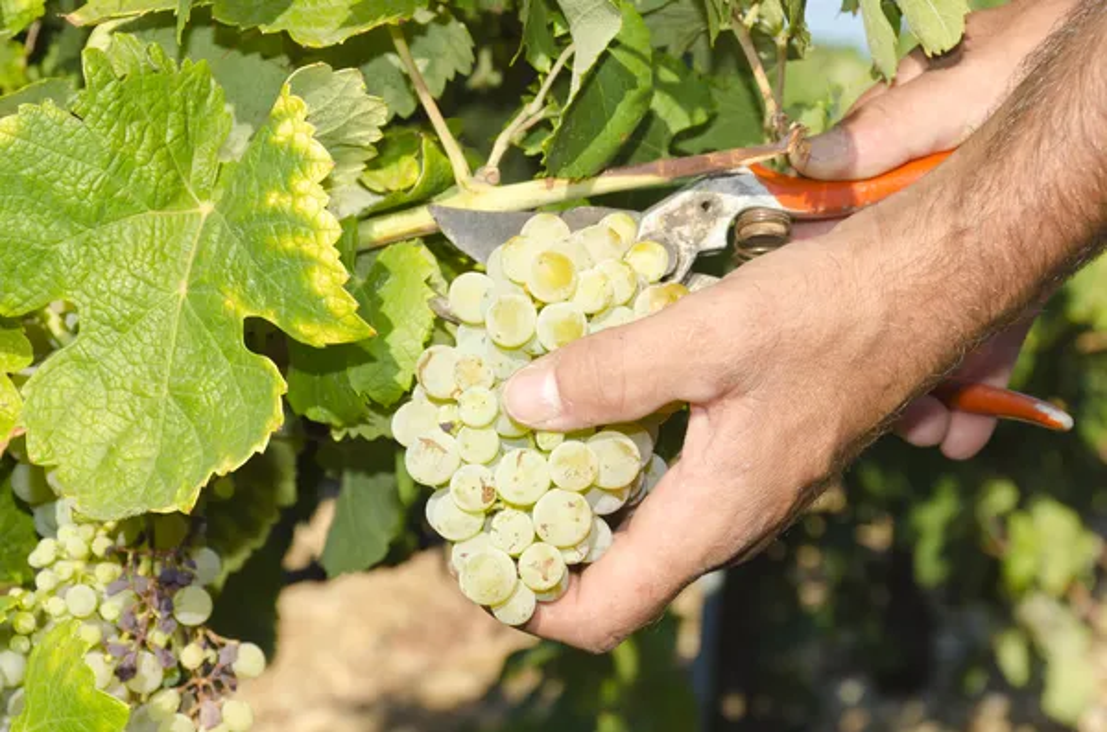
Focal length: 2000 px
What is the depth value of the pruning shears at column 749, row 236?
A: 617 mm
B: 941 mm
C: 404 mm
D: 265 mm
A: 617 mm
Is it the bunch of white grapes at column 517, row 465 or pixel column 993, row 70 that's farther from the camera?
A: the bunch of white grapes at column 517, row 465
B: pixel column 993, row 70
B: pixel column 993, row 70
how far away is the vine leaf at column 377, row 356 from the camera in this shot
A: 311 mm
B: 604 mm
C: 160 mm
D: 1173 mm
B: 604 mm
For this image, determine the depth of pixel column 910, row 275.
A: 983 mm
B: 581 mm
B: 581 mm
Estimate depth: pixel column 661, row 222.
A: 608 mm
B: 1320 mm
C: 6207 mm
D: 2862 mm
A: 608 mm
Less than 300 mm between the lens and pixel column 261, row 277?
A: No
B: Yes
A: No
